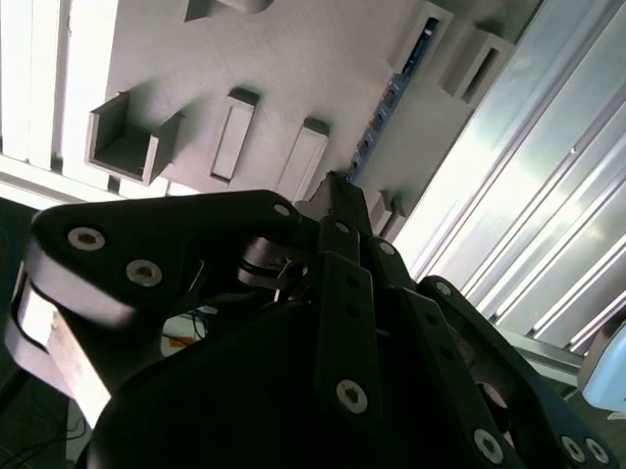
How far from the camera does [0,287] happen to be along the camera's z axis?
57.03 inches

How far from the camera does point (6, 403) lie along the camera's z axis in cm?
88.0

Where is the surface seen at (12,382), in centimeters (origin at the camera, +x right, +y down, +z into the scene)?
(-68.4, 33.8, 90.8)

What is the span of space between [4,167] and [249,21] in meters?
0.205

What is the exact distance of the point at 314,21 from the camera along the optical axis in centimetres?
21.7

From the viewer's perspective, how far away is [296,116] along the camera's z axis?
0.246 meters

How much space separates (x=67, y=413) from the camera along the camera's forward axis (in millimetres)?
1732

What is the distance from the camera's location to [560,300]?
325 millimetres

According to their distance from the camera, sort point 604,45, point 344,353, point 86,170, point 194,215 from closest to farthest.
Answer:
point 344,353
point 194,215
point 604,45
point 86,170

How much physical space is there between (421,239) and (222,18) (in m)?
0.195

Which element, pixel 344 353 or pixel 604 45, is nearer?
pixel 344 353

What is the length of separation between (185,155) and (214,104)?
41 millimetres

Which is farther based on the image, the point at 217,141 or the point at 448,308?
the point at 217,141

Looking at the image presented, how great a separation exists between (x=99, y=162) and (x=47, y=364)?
0.172 metres

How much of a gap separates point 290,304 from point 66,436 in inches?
88.32

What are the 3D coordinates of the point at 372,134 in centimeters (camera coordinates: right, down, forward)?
(3.5, -5.8, 23.4)

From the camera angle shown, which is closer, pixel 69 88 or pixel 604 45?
pixel 604 45

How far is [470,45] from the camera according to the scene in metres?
0.215

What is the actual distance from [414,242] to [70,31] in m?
0.258

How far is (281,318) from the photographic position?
0.086m

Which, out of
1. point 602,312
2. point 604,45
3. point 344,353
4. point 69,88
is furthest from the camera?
point 602,312

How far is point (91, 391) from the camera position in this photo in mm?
70

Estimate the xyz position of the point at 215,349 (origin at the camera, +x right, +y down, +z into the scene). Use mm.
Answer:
(-17, 21, 72)
